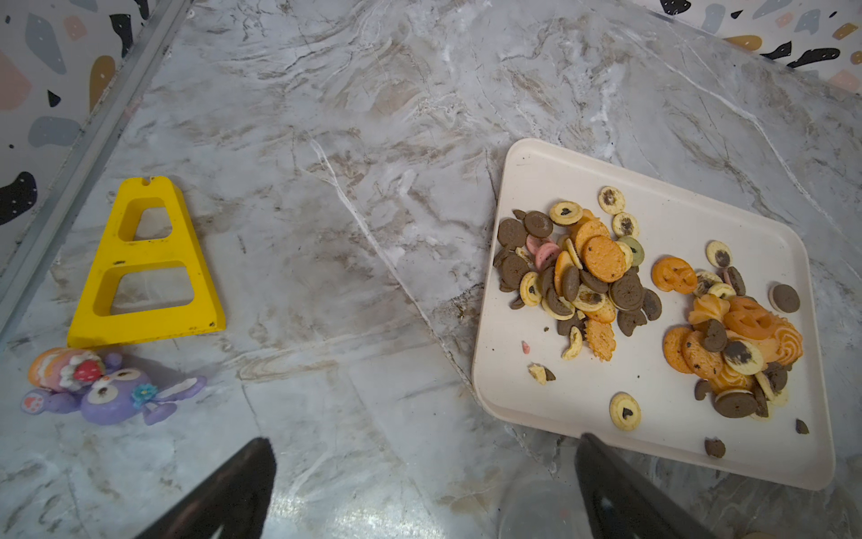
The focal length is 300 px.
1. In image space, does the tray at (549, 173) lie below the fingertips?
No.
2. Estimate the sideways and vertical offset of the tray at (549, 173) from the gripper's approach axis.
Move 134 mm right and 38 mm up.
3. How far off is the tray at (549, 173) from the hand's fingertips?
The fingertips are 311 mm from the tray.
